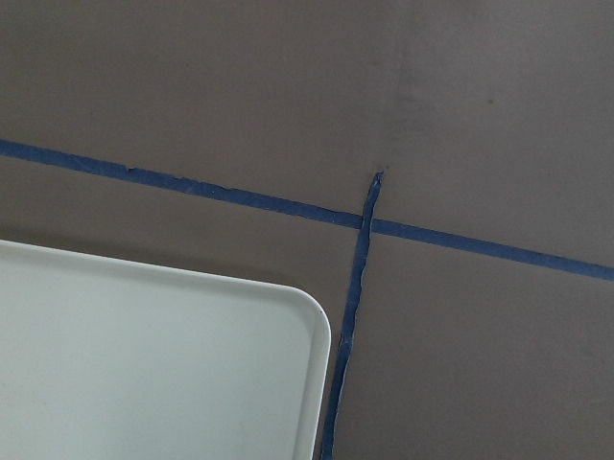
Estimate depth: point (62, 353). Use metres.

0.28 meters.

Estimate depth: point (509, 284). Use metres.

0.33 meters.

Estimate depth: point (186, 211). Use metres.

0.30 meters.

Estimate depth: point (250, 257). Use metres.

0.30 meters.

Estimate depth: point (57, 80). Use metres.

0.29 meters.

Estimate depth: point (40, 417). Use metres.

0.28 meters.

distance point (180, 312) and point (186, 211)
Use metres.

0.07 meters.

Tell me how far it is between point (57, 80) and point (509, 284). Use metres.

0.35 meters.

